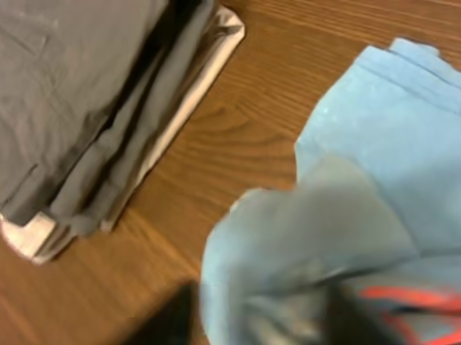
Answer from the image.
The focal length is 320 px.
Question: Given the gripper's current pointing direction, how far ahead of the fingertips is the grey cloth near <36, 73>? Reply in plain English.
Answer: Still 22.4 cm.

Question: What's the horizontal offset of the grey cloth near <36, 73> from the tool tip in this view? Reply in plain English.
Answer: From here, 20.0 cm to the left.

